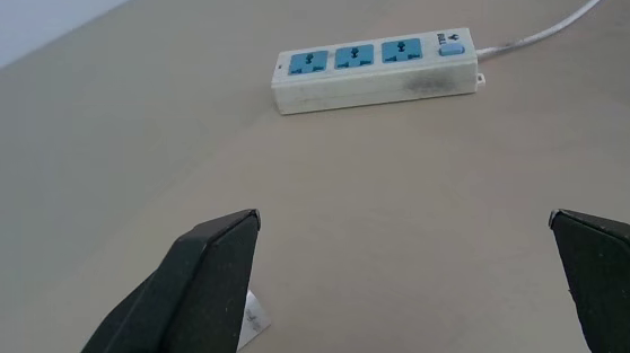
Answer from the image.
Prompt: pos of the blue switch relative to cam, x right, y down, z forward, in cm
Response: [7.6, -11.8, 36.8]

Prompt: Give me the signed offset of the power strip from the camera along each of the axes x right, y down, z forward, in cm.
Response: [4.0, -10.3, 36.7]

